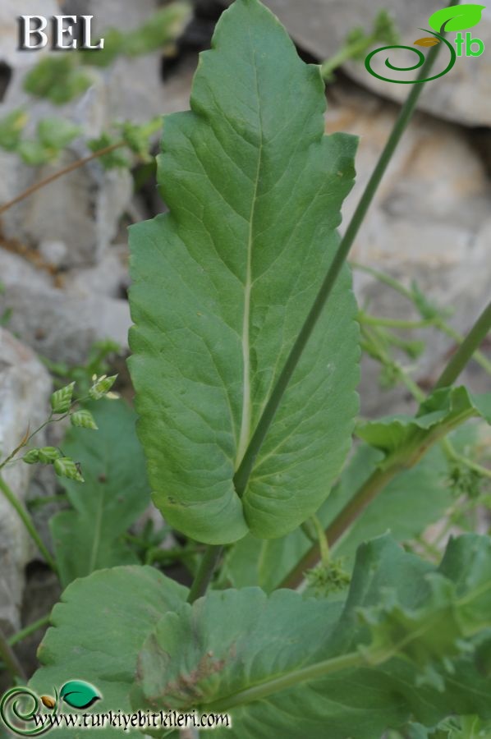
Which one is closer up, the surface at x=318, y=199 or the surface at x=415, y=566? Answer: surface at x=415, y=566
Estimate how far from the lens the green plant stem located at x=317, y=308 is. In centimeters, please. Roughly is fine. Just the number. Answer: 23
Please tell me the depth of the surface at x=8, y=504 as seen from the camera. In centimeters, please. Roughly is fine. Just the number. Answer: 31
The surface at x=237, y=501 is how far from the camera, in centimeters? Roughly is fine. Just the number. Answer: 26
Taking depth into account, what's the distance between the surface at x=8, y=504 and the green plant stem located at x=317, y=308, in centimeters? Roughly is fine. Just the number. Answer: 12
